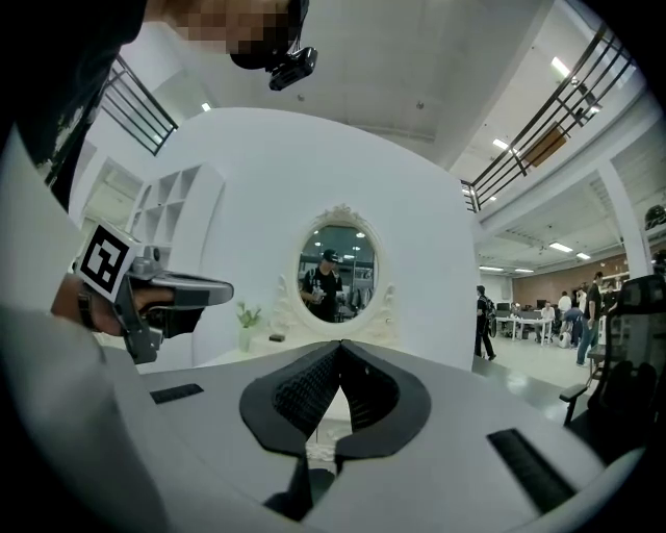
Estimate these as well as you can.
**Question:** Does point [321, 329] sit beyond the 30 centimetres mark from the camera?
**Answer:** yep

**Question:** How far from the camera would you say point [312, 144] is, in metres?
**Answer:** 1.033 metres

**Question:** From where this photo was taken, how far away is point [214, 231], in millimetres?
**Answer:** 941 millimetres

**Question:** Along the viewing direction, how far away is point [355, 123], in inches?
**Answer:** 141.2 inches

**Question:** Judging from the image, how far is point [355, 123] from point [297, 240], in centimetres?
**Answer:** 484.4 centimetres

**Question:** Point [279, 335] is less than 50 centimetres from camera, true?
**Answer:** nope

